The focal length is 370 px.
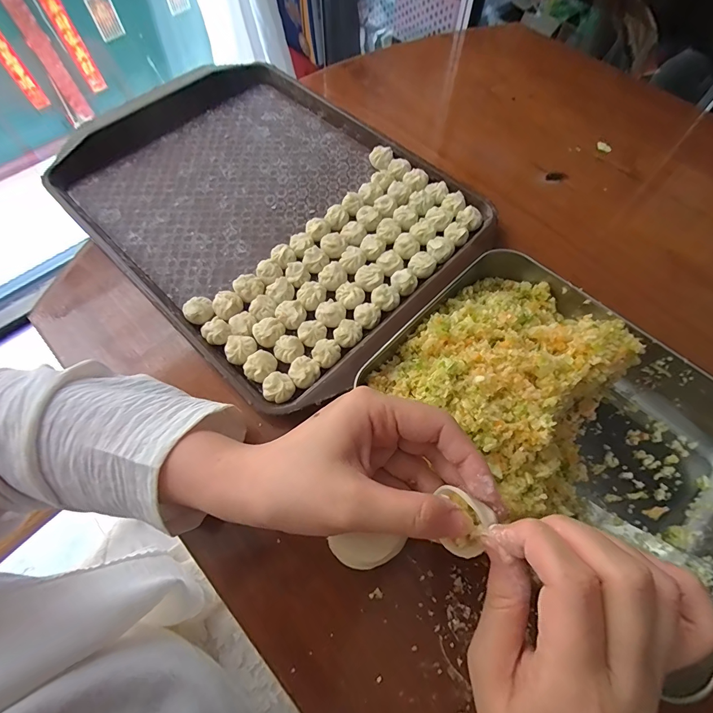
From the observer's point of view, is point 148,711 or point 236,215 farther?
point 236,215

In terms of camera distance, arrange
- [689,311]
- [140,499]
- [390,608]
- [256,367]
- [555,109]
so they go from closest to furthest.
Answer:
1. [140,499]
2. [390,608]
3. [256,367]
4. [689,311]
5. [555,109]

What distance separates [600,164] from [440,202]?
212 mm

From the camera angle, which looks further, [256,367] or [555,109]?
[555,109]

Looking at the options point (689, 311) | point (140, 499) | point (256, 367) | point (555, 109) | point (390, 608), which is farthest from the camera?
point (555, 109)

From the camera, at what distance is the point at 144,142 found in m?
0.433

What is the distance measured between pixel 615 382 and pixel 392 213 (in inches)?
9.87

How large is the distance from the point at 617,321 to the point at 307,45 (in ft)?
3.937

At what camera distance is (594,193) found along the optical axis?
0.411 meters

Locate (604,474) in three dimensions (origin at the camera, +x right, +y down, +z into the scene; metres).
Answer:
(0.185, 0.088, 0.278)

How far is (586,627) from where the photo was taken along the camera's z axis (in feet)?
0.456

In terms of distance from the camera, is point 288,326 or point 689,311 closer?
point 288,326

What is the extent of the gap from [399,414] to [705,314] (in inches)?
14.00

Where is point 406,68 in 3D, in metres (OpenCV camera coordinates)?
(0.071, -0.406, 0.526)

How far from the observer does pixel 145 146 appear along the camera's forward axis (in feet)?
1.408

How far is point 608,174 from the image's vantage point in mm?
425

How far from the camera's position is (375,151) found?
1.346 ft

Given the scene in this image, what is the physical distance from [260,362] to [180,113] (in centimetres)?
36.5

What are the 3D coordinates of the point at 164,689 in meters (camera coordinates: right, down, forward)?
(-0.140, 0.243, 0.272)

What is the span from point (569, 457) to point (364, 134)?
0.388 metres

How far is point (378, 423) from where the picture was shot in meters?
0.191

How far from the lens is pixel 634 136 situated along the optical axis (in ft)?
1.505

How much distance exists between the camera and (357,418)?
0.189 m
